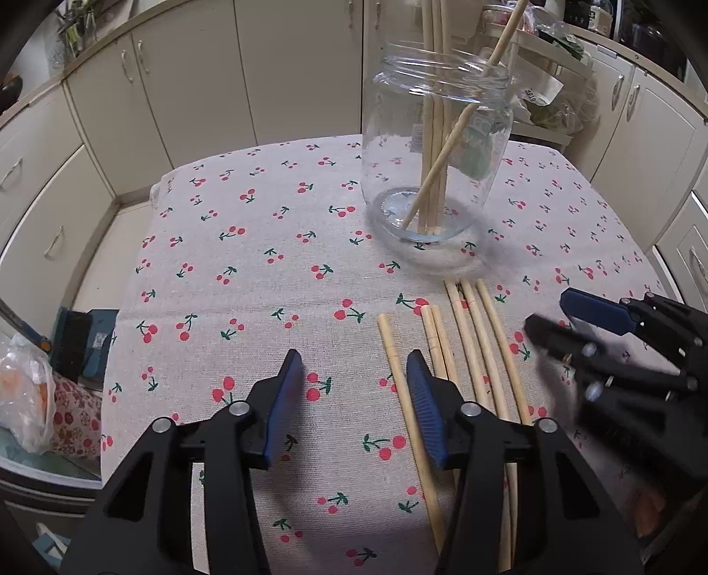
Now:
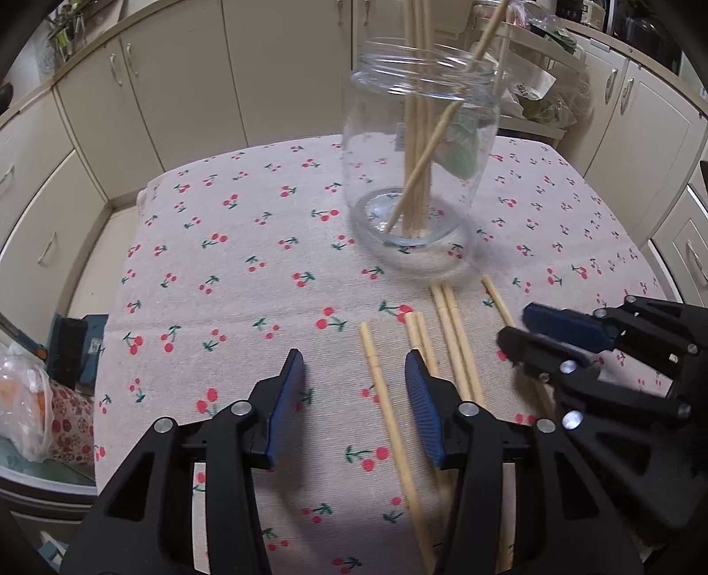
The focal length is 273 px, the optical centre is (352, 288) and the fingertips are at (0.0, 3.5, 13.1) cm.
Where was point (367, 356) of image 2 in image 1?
[385, 346]
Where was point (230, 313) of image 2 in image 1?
[249, 302]
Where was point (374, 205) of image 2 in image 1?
[389, 202]
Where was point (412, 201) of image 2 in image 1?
[428, 200]
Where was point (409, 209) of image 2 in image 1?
[425, 207]
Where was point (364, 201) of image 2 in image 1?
[381, 199]
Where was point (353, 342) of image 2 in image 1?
[371, 333]
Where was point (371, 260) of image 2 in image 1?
[387, 255]
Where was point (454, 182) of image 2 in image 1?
[467, 183]
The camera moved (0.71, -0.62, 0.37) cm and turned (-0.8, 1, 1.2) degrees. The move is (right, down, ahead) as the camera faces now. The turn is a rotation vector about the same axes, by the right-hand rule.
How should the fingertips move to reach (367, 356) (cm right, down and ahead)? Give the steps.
Match in image 1: (385, 346)
Lens distortion: small
Corrected for the turn = (385, 346) rotated by (0.8, -1, -1.2) degrees = (381, 341)
Disparity in y = 341 - 356 = -15 px
Pixels from centre = 341 - 288 = 53 px
Depth = (focal length * move down - pixels from centre * move ahead) / disparity = (273 * (-0.62) - 53 * 0.37) / (-15) = (-169.26 - 19.61) / (-15) = -188.87 / (-15) = 12.6 cm
Right of the camera = (x - centre x) * depth / focal length = (367 - 352) * 12.6 / 273 = 0.7 cm
Down from the camera = (y - centre y) * depth / focal length = (356 - 288) * 12.6 / 273 = 3.1 cm
Offset = (right, down, depth) - fingertips = (0.7, 3.1, 12.6) - (0.0, 3.5, 13.1) = (0.7, -0.4, -0.5) cm
Between the fingers? yes
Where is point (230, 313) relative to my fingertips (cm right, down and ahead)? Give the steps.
Match in image 1: (249, 302)
Lens distortion: too large to triangulate
Depth by eye ~ 14.1 cm
Right of the camera ~ -6.8 cm
Down from the camera ~ 1.4 cm
Offset = (right, down, depth) - fingertips = (-6.8, 1.4, 14.1) - (0.0, 3.5, 13.1) = (-6.8, -2.1, 1.0) cm
Between the fingers? no
